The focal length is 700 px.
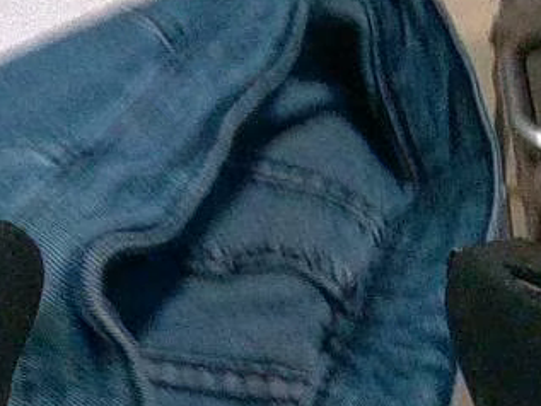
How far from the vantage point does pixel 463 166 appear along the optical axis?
229mm

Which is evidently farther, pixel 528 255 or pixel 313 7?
pixel 313 7

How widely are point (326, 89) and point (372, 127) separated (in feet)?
0.065

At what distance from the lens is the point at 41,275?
0.098m

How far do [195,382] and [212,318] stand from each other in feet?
0.058

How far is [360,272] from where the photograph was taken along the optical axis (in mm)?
194

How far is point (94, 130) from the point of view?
18.3 cm

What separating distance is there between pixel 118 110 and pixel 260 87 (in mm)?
40

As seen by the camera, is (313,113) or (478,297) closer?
(478,297)

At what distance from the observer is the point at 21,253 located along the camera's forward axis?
3.58 inches

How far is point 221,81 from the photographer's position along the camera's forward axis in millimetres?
193

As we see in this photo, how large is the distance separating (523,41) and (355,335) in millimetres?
685

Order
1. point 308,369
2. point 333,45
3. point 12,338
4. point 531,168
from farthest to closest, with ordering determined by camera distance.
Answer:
point 531,168 → point 333,45 → point 308,369 → point 12,338

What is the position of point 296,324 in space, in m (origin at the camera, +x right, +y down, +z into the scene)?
(0.006, 0.030, 0.170)

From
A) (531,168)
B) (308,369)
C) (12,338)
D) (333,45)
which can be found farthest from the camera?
(531,168)

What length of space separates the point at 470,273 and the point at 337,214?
0.362ft

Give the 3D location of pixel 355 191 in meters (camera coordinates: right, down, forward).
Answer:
(0.025, -0.003, 0.214)

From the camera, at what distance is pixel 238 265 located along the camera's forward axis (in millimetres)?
176

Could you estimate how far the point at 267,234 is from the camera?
0.186 m

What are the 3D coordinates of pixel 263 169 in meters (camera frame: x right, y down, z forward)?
(-0.003, -0.010, 0.200)

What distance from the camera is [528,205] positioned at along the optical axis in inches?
27.64

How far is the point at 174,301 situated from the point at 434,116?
0.114 meters
